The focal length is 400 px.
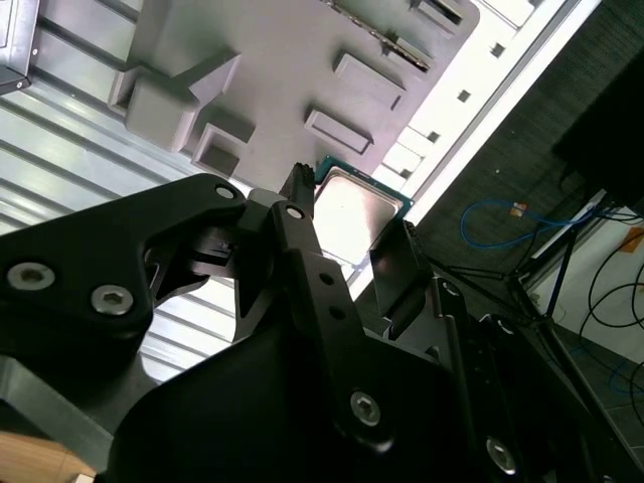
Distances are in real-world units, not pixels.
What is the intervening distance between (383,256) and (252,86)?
0.218 meters

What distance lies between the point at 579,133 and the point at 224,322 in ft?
3.842

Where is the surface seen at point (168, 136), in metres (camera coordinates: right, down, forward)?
(-0.075, -0.051, 0.196)

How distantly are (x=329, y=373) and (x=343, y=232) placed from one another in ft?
0.311

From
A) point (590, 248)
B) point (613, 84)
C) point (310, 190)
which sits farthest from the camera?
point (590, 248)

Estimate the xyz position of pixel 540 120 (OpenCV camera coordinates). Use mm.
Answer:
(644, -349, 1157)

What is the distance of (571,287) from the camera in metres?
1.326

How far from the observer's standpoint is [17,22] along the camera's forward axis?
0.290 m

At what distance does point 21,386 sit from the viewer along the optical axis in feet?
0.204

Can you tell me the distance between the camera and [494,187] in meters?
1.280

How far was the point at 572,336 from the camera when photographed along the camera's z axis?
1.517 m

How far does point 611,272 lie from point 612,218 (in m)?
0.247

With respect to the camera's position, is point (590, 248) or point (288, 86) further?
point (590, 248)

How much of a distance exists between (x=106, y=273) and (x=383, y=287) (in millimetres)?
99

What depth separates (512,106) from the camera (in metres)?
0.327

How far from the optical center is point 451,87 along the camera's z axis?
0.320 metres

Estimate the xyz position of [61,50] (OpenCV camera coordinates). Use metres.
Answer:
(-0.204, -0.149, 0.310)

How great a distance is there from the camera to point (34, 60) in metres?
0.314

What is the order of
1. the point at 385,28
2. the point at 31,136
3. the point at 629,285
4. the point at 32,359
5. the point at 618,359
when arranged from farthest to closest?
the point at 618,359 > the point at 629,285 > the point at 31,136 > the point at 385,28 > the point at 32,359

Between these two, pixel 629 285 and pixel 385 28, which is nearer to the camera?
pixel 385 28

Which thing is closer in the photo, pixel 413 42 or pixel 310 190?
pixel 310 190

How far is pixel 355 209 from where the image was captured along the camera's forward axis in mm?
155

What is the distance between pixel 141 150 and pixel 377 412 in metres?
0.351
